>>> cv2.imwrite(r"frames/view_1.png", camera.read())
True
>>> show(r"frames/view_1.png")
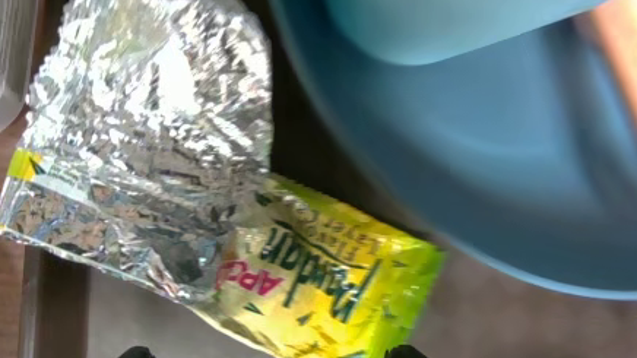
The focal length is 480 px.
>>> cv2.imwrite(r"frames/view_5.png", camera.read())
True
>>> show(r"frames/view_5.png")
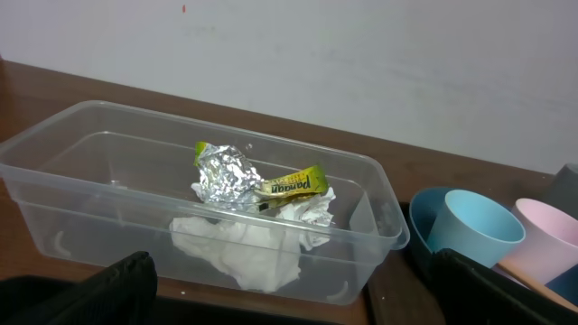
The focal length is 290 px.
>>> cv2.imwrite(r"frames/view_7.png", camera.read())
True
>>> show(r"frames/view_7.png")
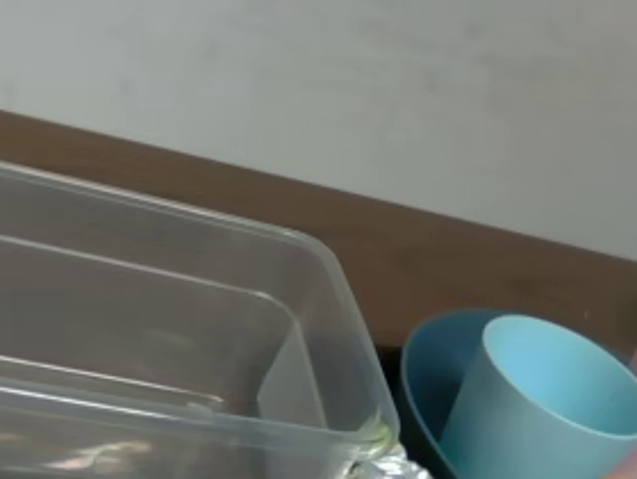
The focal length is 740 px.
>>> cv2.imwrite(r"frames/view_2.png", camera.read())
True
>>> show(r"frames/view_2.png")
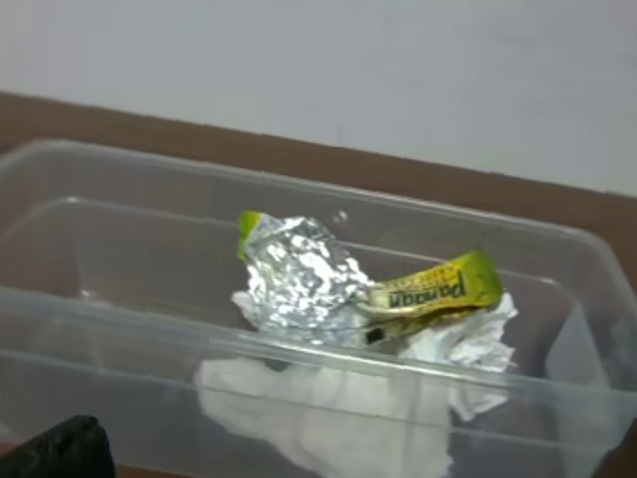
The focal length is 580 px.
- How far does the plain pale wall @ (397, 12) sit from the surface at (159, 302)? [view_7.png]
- 14.0 in.
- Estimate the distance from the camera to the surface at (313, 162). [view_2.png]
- 22.4 in.
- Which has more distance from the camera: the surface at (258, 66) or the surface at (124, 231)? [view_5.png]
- The surface at (258, 66).
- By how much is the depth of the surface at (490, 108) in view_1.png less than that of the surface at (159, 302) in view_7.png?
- 6.3 in.
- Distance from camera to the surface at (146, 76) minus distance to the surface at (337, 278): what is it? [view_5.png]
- 12.4 in.
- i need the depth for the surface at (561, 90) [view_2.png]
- 21.3 in.
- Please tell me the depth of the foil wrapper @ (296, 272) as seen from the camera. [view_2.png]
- 12.5 in.
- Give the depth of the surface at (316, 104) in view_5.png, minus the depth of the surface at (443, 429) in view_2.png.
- 14.2 in.
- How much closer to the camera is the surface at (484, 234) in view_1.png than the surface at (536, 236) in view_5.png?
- 6.1 in.
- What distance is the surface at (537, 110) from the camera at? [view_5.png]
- 23.2 in.
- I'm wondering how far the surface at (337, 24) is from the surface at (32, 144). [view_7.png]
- 9.9 in.
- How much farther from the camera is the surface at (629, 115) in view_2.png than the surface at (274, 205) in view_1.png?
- 15.6 in.
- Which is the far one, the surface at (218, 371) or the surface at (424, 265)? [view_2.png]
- The surface at (424, 265).
